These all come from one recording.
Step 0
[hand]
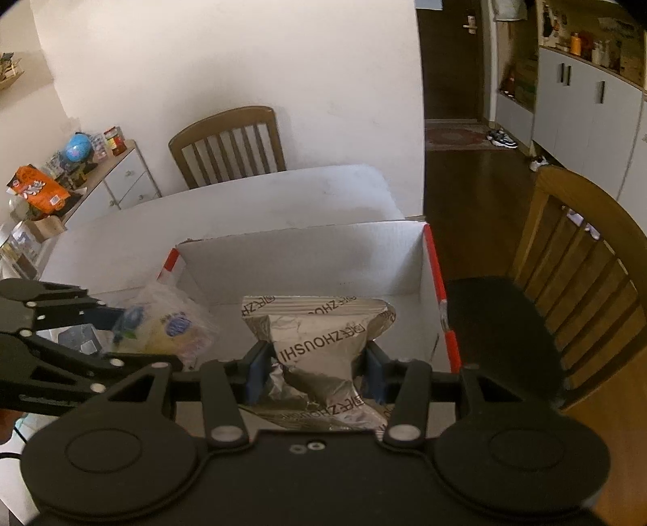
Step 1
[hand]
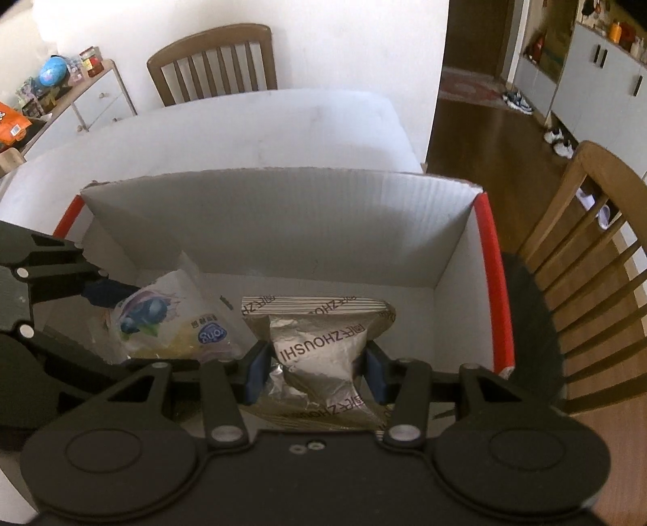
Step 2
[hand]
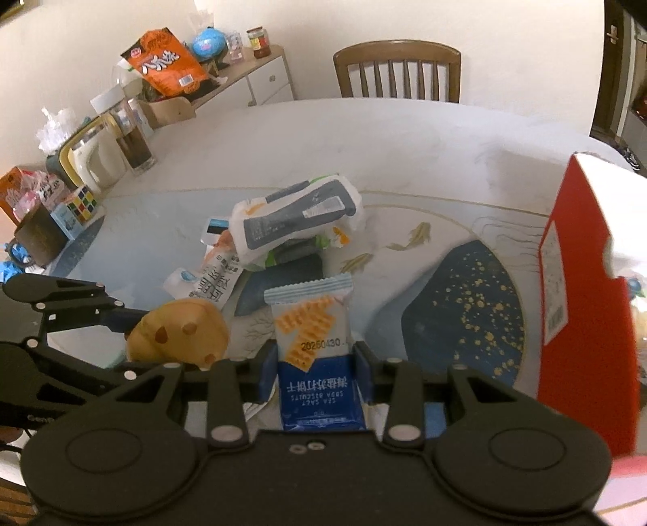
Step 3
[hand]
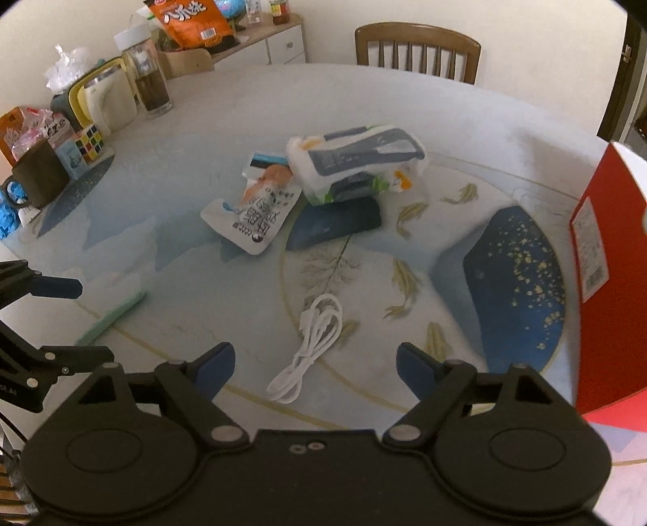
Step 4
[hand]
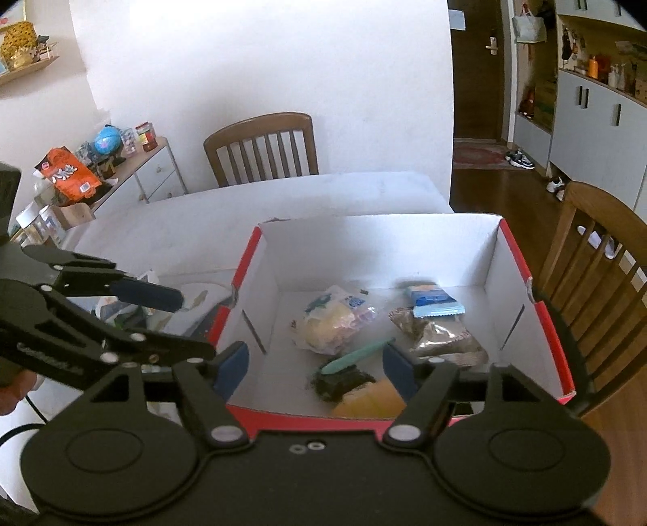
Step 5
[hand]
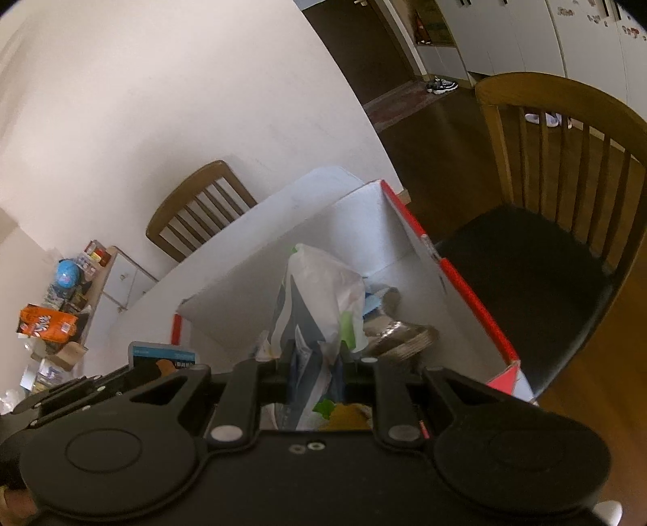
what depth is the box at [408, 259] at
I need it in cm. 33.4 centimetres
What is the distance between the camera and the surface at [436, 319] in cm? 27.4 centimetres
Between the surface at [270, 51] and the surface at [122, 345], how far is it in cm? 111.8 centimetres
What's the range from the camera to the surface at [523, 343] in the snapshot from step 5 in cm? 46.3 centimetres
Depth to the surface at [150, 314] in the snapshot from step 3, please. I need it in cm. 21.8 centimetres
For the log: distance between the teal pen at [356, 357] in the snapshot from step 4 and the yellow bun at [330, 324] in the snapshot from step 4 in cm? 4.1 centimetres
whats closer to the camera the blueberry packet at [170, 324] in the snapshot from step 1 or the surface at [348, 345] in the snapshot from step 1 The surface at [348, 345] in the snapshot from step 1
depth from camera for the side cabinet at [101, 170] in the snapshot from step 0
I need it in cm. 99.8 centimetres
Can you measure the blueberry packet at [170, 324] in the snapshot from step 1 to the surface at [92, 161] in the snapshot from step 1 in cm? 46.5 centimetres
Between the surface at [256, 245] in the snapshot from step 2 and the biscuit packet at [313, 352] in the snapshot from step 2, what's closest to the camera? The biscuit packet at [313, 352] in the snapshot from step 2
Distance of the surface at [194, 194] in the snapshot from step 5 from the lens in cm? 114.1 centimetres
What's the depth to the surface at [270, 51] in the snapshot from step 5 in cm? 90.9 centimetres
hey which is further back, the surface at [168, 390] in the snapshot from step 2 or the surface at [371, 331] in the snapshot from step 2 The surface at [371, 331] in the snapshot from step 2
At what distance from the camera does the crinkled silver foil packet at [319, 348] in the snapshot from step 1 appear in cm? 12.8 centimetres
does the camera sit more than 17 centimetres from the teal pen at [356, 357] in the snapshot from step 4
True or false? True
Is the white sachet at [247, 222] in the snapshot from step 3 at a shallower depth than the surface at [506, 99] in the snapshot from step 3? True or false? True
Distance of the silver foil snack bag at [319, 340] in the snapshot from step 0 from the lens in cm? 13.1 centimetres
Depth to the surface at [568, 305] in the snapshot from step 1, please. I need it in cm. 46.5 centimetres
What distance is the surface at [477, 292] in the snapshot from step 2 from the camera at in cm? 22.4 centimetres
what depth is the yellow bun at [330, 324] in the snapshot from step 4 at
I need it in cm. 29.6 centimetres
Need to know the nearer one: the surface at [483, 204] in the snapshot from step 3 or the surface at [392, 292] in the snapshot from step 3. The surface at [392, 292] in the snapshot from step 3
